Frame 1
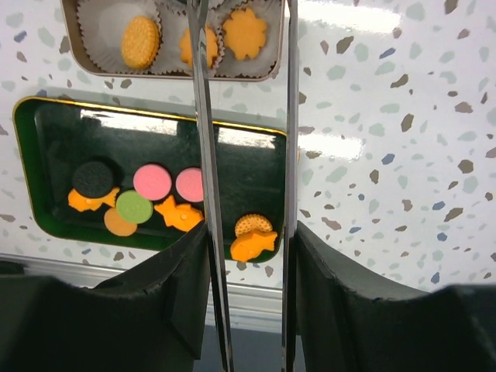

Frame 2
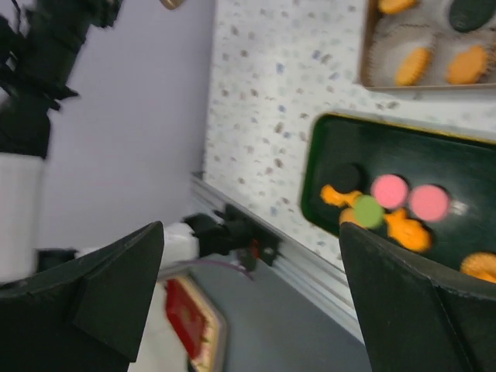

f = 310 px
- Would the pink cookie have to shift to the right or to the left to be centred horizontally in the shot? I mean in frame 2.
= left
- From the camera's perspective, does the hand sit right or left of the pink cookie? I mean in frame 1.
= right
